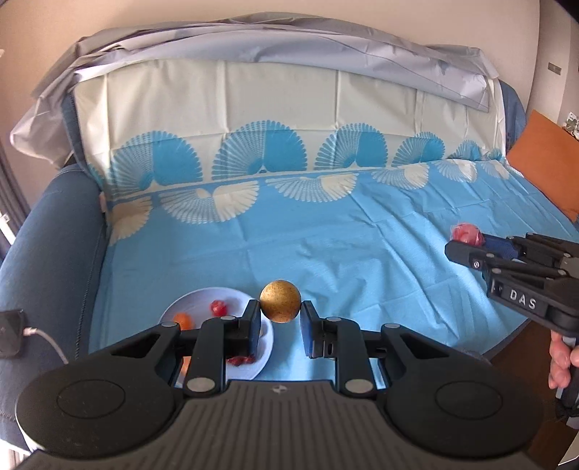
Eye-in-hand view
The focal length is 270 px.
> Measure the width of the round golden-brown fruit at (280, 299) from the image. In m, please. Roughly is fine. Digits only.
0.02
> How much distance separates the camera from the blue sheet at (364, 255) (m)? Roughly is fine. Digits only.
0.56
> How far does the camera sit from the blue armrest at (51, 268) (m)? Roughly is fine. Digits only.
0.34
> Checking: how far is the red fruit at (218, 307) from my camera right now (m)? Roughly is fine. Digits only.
0.44
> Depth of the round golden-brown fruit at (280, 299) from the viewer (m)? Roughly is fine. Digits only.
0.14
